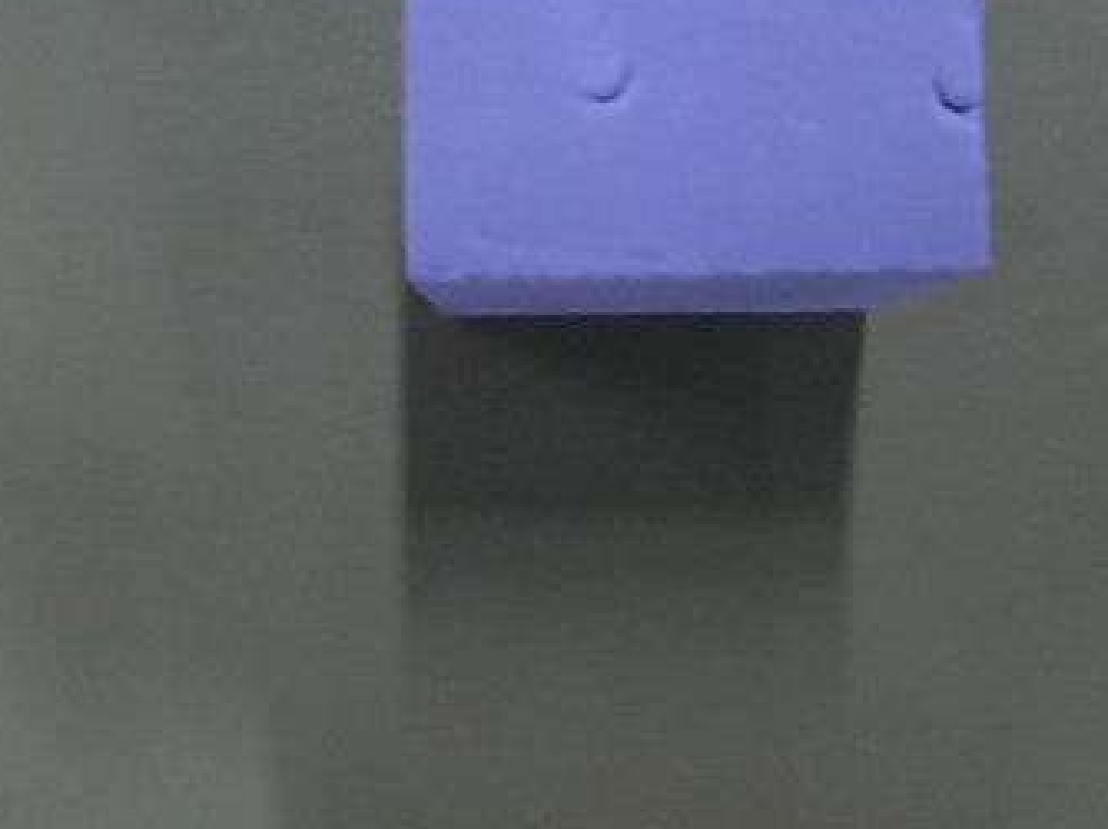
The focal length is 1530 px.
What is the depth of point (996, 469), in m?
0.217
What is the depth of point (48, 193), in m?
0.224
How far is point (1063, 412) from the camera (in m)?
0.217
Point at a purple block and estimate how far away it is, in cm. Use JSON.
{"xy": [698, 1], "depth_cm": 16.1}
